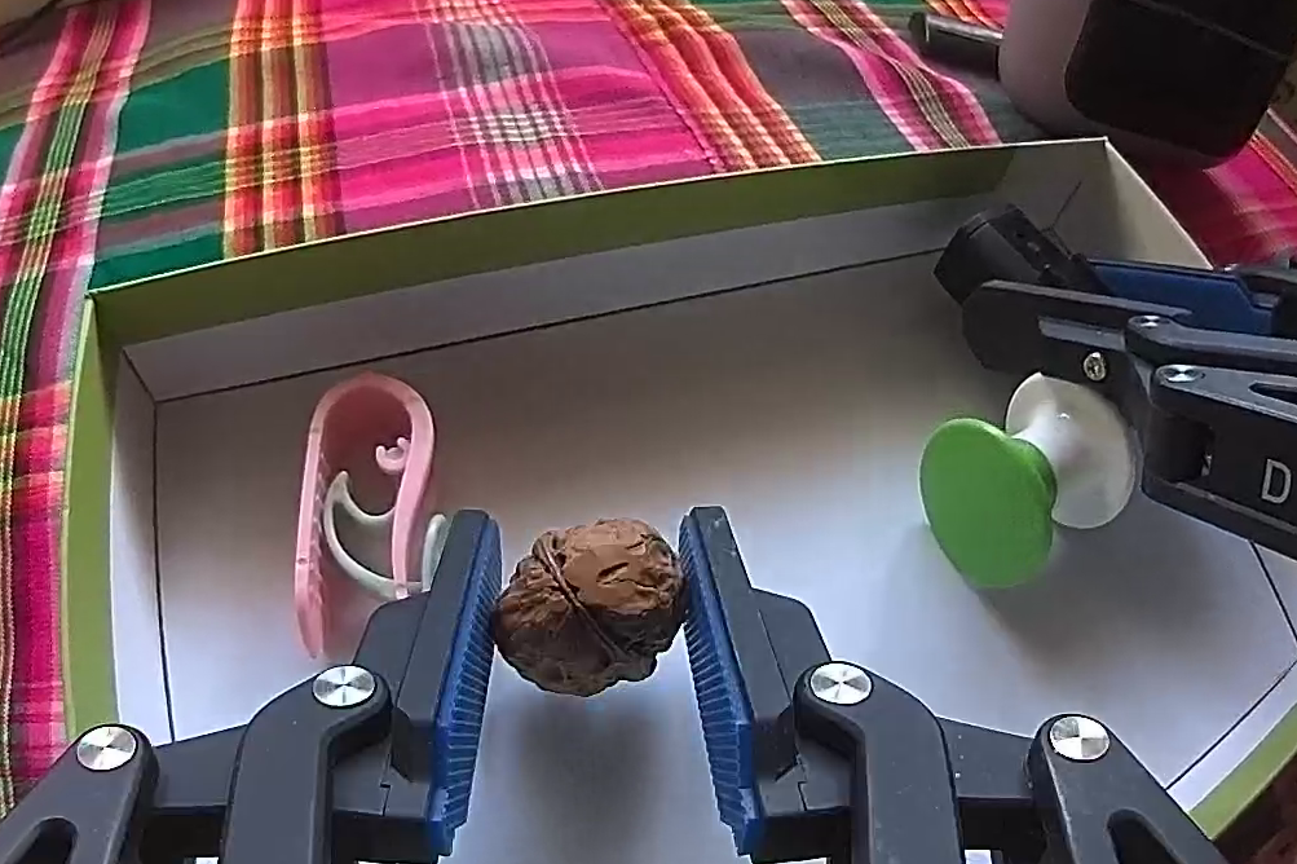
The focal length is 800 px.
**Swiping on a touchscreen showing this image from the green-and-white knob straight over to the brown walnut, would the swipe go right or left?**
left

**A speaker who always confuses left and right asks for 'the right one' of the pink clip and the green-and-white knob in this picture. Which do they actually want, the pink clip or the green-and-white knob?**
the pink clip

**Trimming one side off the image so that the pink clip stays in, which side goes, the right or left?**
right

